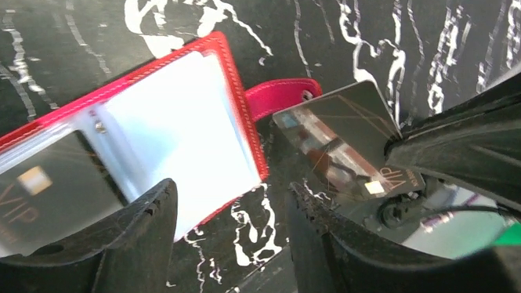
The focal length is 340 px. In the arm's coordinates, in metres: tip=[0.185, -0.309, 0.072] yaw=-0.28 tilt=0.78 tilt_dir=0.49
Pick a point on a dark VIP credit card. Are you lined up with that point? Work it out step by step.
Dark VIP credit card: at (55, 193)
Spot straight below the gripper: (182, 152)
Gap right in the image ≈ -0.063 m
Gap up in the image ≈ -0.004 m
Image right, in the arm's axes = (cos(yaw), sin(yaw)) = (cos(-0.28), sin(-0.28)) = (0.961, -0.276)
Image up, in the arm's axes = (-sin(yaw), cos(yaw)) = (0.276, 0.961)
Move = gap right × image right + gap up × image up = -0.063 × (0.961, -0.276) + (-0.004) × (0.276, 0.961) = (-0.062, 0.014) m
Target = tip + move = (0.185, -0.309) + (-0.062, 0.014) = (0.123, -0.295) m
Distance to move = √((-0.062)² + 0.014²) = 0.064 m
Lined up (within 0.02 m)? 0.064 ≥ 0.02, so no
